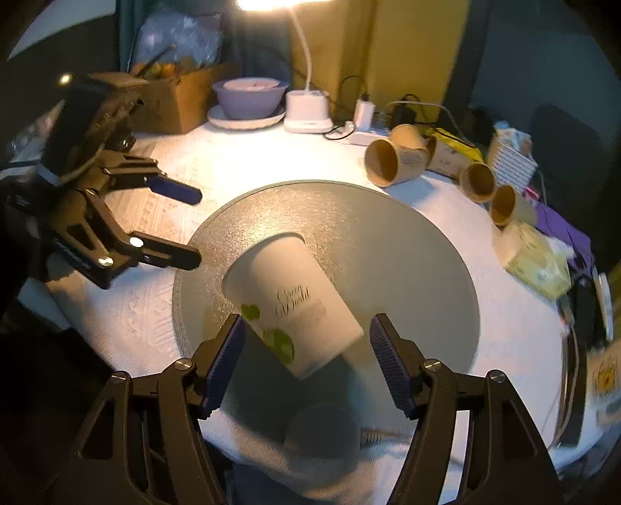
In image terms, the vertical direction the white paper cup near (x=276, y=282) must move to reach the desk lamp is up.
Pushing the desk lamp to the white paper cup moves it, in depth from the camera, closer
